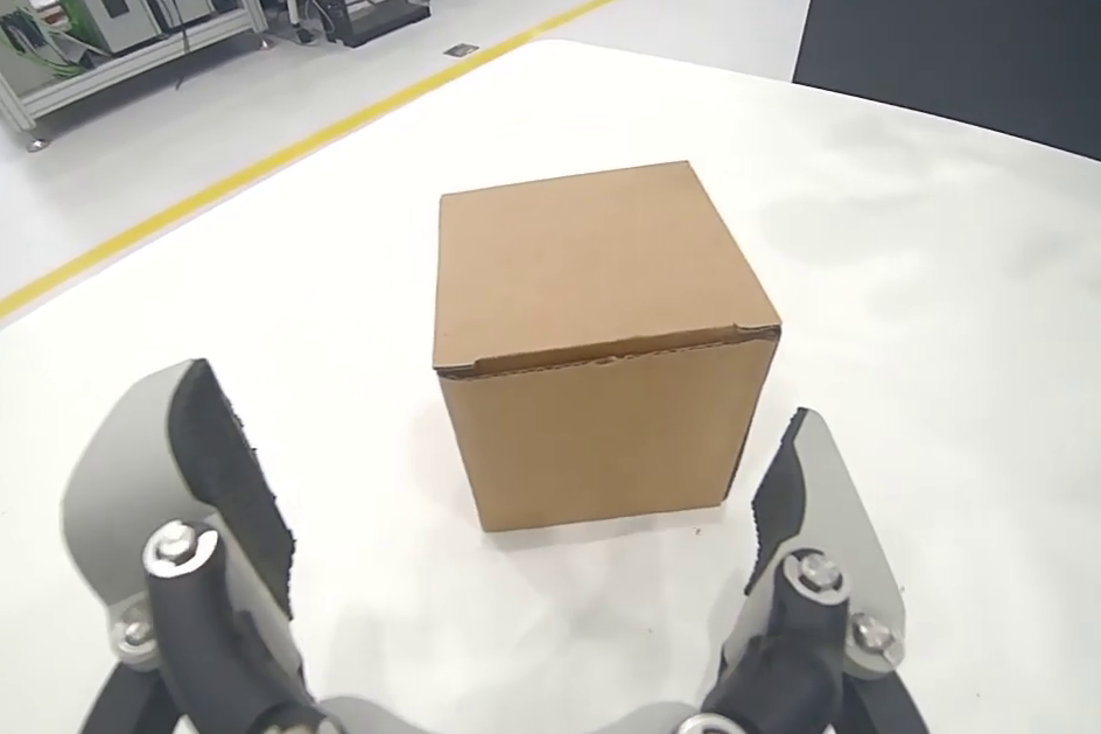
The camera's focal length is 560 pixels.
**So how far away from us is the lid in this picture?
[A] 58.7 centimetres [B] 29.3 centimetres [C] 7.3 centimetres [D] 14.6 centimetres**
D

**Estimate the small brown corrugated cardboard carton's real width, not how big it looks in the image.
[A] 7.9 centimetres [B] 5.3 centimetres**
A

**Judging from the image, how far is the lid near 615,261 from the small brown corrugated cardboard carton near 604,342?
[A] 2.9 centimetres [B] 1.6 centimetres**
A

